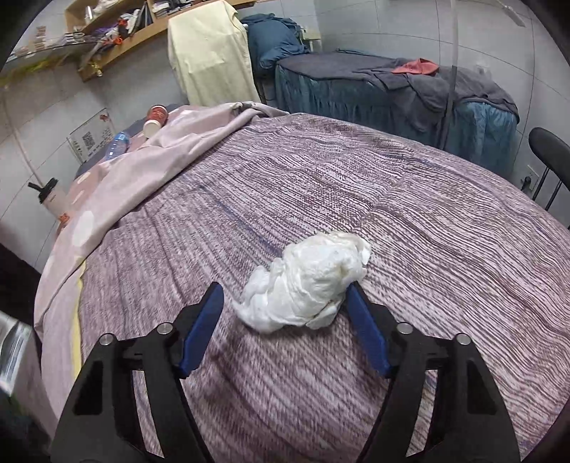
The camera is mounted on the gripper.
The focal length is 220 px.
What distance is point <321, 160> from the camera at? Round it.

The distance between the lens and point <321, 160> is 10 in.

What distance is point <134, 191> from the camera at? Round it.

The distance between the lens and point <134, 191> is 12 in.

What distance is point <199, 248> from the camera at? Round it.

The distance between the lens and point <199, 248> is 8 in.

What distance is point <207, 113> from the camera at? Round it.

The distance between the lens and point <207, 113> is 17 in.

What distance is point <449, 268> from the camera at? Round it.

The distance between the lens and point <449, 268> is 5 in.

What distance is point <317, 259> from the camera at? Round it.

The distance between the lens and point <317, 259> is 5 in.

